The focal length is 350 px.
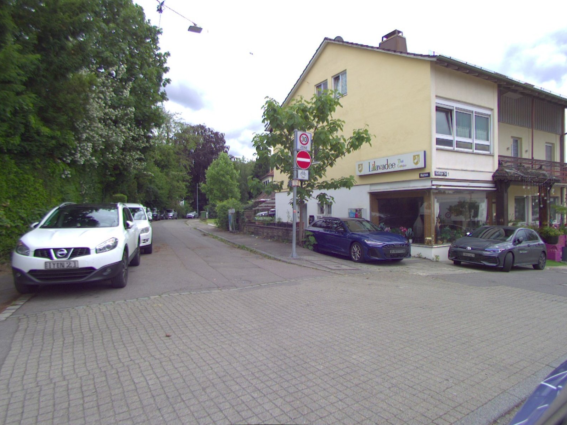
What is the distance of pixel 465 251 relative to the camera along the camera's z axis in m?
11.9

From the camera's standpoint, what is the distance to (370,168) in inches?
606

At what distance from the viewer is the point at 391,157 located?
47.2ft

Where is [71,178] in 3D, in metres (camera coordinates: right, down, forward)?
(-6.68, -1.03, 10.81)

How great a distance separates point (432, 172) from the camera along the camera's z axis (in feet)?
42.8

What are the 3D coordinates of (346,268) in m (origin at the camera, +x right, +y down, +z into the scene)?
(1.68, 1.46, 9.56)

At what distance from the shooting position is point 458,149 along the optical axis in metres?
13.9

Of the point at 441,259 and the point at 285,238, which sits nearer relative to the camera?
the point at 441,259

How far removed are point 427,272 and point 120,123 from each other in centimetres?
1136

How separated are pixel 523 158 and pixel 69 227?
18.2 m

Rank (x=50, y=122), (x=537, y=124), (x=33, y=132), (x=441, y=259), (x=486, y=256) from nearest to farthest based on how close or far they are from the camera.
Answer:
1. (x=33, y=132)
2. (x=50, y=122)
3. (x=486, y=256)
4. (x=441, y=259)
5. (x=537, y=124)

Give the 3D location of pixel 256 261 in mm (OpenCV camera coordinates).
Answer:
(-809, 1399, 10320)

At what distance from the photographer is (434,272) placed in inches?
390

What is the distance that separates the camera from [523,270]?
37.9 feet

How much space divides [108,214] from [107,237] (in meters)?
2.09

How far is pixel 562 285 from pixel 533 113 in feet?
48.7

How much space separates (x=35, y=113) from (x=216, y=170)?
115ft

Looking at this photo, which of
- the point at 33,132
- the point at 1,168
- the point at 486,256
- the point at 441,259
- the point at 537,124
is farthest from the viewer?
the point at 537,124

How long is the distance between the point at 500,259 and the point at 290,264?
21.8 feet

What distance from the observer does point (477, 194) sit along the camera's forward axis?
14946mm

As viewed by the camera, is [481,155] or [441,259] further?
[481,155]

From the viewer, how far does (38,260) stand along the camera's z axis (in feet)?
18.2

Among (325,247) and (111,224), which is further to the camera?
(325,247)
